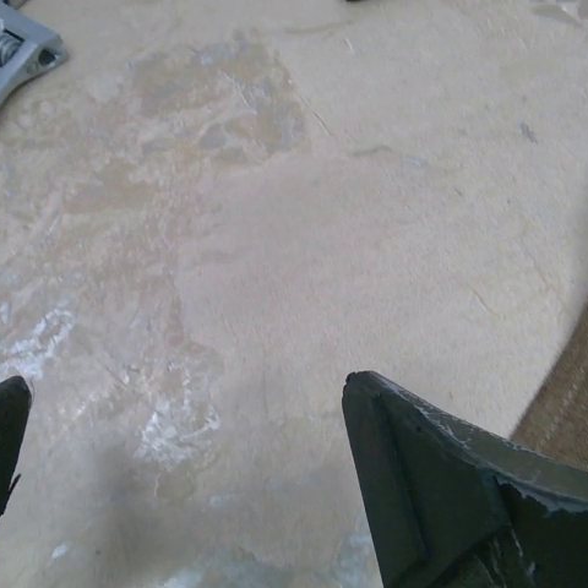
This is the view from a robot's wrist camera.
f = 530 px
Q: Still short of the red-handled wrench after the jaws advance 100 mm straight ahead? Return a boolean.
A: true
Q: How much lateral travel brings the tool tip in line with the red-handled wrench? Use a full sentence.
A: In the left-right direction, the red-handled wrench is displaced from the claw by 92 mm to the left.
